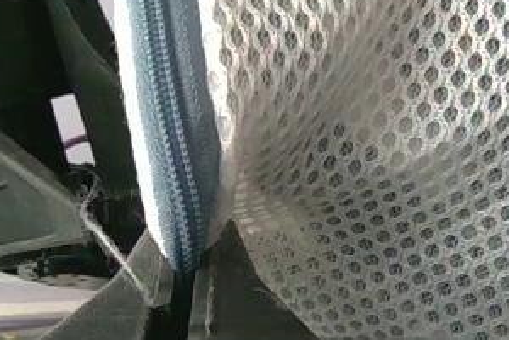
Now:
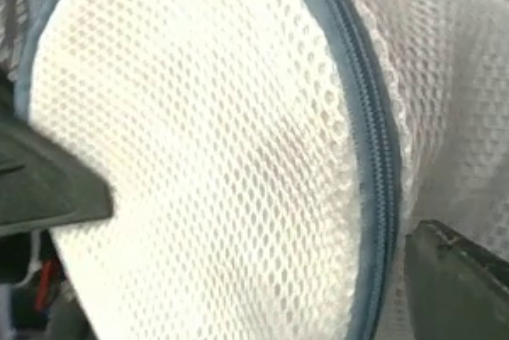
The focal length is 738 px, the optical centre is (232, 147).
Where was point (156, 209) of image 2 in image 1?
hidden
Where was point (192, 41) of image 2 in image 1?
out of view
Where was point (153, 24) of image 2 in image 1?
out of view
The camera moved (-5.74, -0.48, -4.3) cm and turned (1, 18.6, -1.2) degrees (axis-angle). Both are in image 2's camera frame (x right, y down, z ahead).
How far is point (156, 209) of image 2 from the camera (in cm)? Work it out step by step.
Same point in image 1: hidden, so can't triangulate
Depth by eye ≈ 22.7 cm
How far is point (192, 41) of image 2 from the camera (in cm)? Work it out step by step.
Same point in image 1: out of view, so can't triangulate
Depth by eye ≈ 19.7 cm
